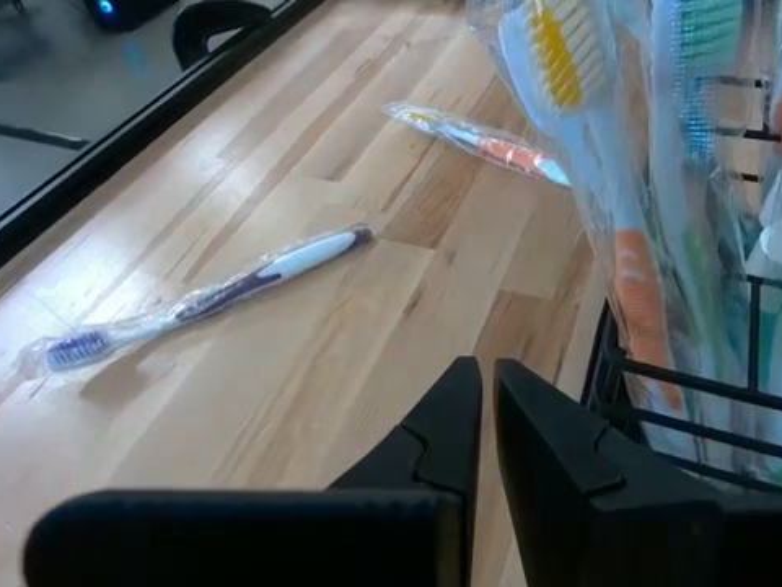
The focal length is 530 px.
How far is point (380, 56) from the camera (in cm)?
50.0
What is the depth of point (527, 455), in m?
0.079
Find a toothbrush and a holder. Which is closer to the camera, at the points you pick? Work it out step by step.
Toothbrush: pixel (87, 348), depth ≈ 27.4 cm
Holder: pixel (605, 398), depth ≈ 15.5 cm
Compare the depths: 15.5 < 27.4
Closer: holder
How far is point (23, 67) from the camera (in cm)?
269.9
